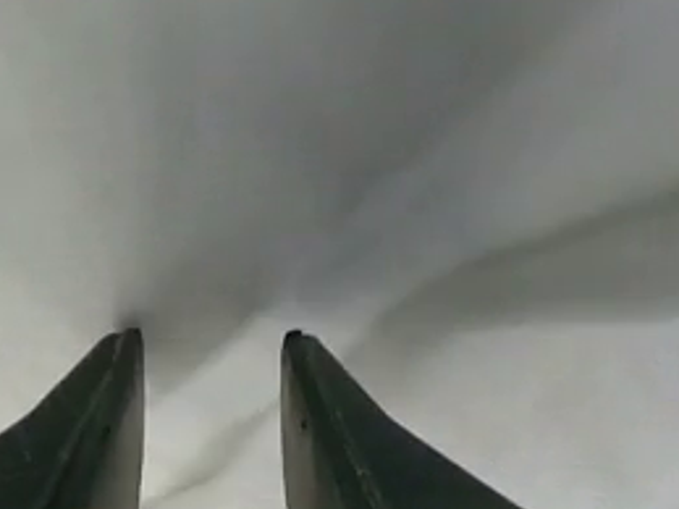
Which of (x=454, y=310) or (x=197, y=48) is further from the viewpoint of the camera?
(x=454, y=310)

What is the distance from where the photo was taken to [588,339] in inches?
6.27

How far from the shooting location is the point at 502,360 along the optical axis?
166mm

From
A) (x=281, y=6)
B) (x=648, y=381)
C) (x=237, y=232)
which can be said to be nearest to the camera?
(x=281, y=6)

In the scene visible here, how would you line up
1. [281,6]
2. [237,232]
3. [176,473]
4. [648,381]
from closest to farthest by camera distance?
[281,6] → [237,232] → [648,381] → [176,473]

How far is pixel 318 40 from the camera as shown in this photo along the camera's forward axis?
0.118 metres

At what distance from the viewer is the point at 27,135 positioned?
134 millimetres

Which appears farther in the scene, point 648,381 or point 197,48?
point 648,381

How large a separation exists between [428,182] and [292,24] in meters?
0.030

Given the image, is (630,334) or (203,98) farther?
(630,334)

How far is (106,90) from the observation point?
0.126 metres

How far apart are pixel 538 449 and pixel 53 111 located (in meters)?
0.102

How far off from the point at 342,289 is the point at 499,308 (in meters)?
0.023

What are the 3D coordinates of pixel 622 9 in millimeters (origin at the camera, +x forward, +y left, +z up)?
(113, -30, 26)

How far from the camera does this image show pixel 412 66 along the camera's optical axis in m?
0.121

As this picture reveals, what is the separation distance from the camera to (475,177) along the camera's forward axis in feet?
0.441

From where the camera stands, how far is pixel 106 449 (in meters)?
0.103

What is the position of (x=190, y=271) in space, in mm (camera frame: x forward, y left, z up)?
(155, 23, -3)

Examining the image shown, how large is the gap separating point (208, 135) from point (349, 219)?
2.3 centimetres

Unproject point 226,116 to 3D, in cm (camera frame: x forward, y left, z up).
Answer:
(12.8, 1.4, 1.7)

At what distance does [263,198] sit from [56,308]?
1.81 inches

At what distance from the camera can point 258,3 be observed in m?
0.114
